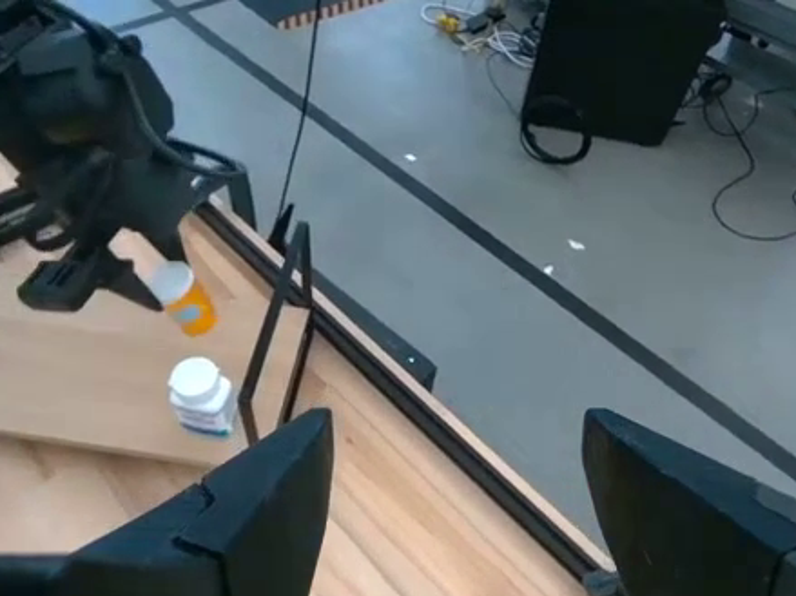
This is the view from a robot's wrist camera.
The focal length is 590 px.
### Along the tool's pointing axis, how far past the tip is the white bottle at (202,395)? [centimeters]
about 35.8 centimeters

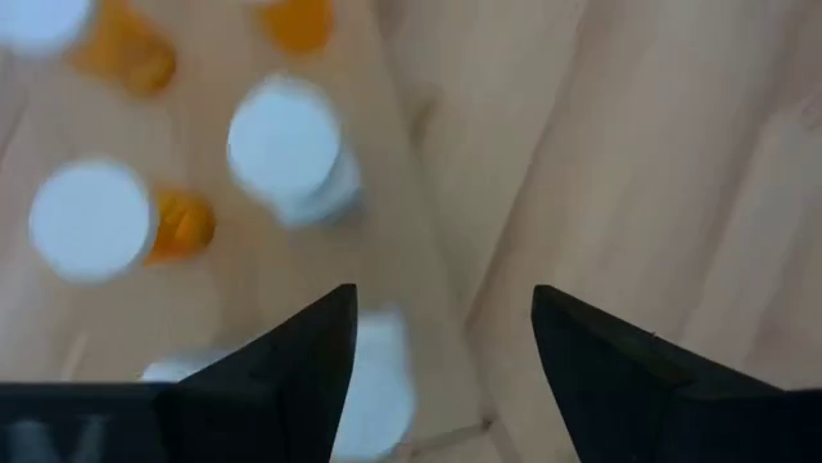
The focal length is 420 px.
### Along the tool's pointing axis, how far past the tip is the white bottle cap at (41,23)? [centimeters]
about 8.0 centimeters

